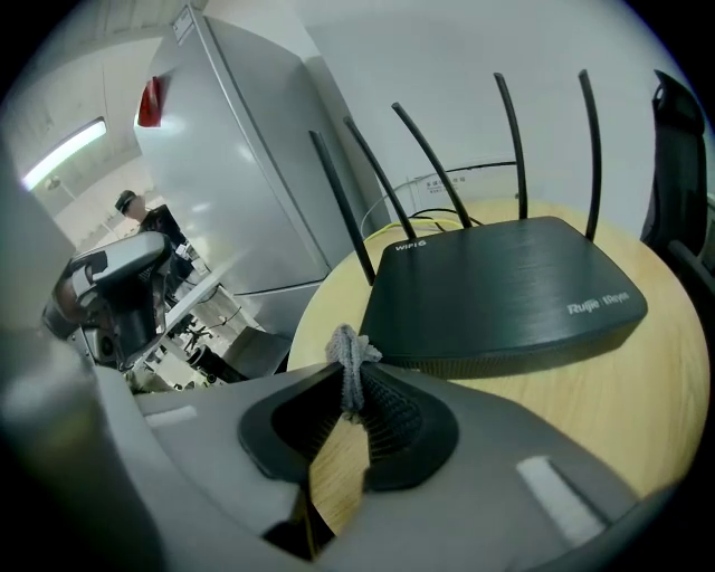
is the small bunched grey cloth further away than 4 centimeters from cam Yes.
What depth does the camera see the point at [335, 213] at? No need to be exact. 50 centimeters.
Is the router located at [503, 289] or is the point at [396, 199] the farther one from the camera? The point at [396, 199].
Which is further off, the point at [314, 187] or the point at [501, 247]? The point at [314, 187].
